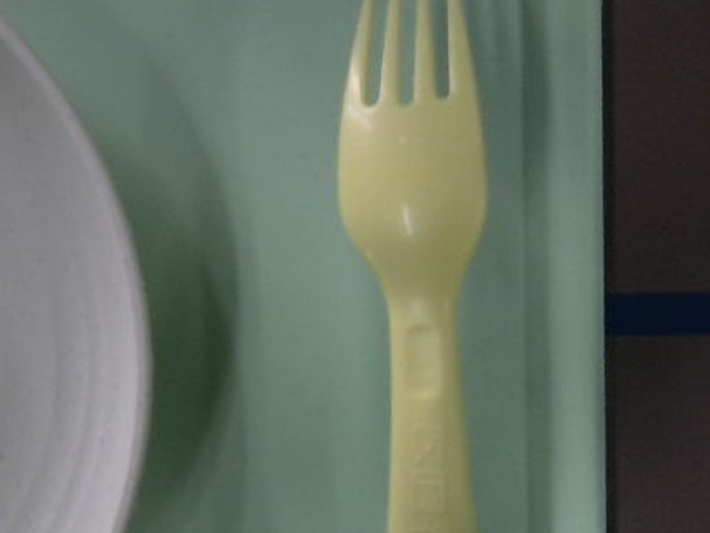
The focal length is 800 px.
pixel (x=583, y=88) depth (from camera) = 7.3 inches
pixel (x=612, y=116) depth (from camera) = 7.4 inches
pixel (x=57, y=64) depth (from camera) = 7.3 inches
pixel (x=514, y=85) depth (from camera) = 7.3 inches
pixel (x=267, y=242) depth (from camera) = 7.3 inches
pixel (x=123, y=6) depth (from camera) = 7.3 inches
